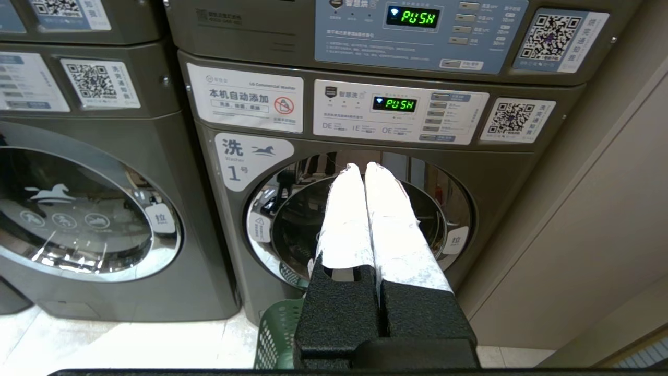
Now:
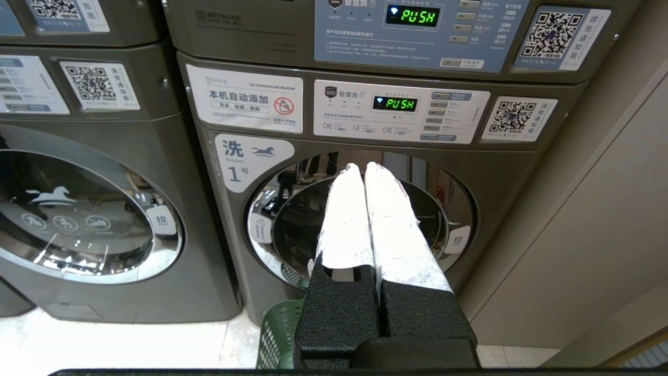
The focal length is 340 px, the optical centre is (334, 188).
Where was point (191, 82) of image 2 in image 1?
[191, 81]
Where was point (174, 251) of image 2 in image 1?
[173, 250]
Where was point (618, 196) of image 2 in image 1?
[615, 197]
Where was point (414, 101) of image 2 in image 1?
[414, 102]
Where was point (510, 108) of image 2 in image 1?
[508, 109]
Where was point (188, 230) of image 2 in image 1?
[187, 229]
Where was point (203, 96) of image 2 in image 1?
[203, 95]
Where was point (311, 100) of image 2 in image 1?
[311, 99]
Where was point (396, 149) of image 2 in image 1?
[395, 149]
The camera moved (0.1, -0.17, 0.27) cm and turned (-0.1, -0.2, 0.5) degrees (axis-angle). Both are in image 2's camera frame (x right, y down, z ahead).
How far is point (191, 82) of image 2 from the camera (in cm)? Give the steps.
Same point in image 1: (191, 81)
Lens distortion: small
Corrected for the turn = (191, 81) rotated by (0.1, 0.2, -0.5) degrees = (191, 82)
Disparity in x = 191 - 191 = 0 px, too small to triangulate
Depth ~ 55.5 cm
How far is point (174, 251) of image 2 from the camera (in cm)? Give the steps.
Same point in image 1: (173, 250)
Lens distortion: small
Corrected for the turn = (173, 250) rotated by (0.1, 0.2, -0.5) degrees = (175, 251)
Disparity in x = 175 - 174 = 1 px, too small to triangulate
Depth ~ 89.2 cm
